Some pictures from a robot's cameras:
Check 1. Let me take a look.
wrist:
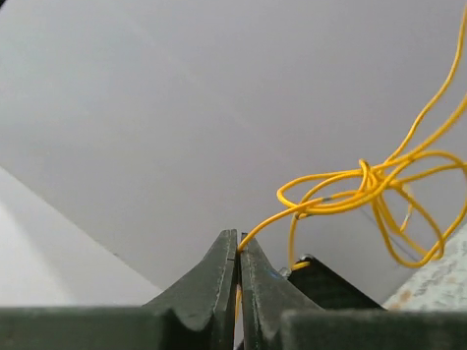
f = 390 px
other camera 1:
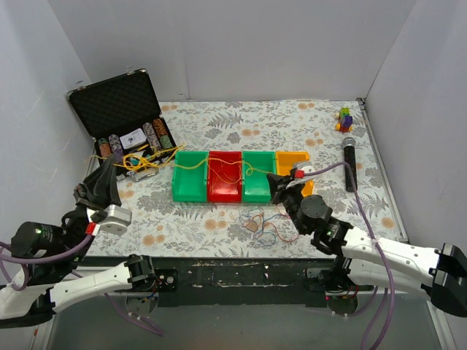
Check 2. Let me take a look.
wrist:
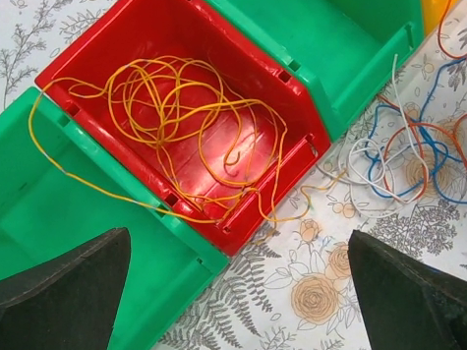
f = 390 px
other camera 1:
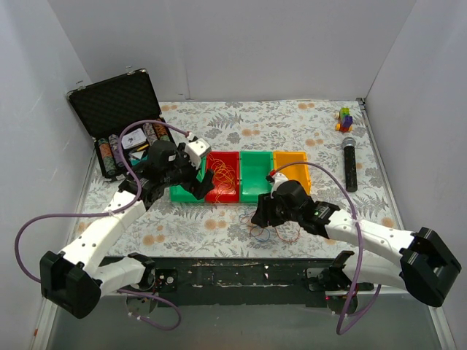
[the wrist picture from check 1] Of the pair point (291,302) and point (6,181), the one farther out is point (6,181).
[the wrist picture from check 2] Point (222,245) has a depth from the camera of 27.7 cm.
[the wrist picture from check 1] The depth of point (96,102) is 77.1 cm.
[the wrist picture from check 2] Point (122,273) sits 14.3 cm from the camera.
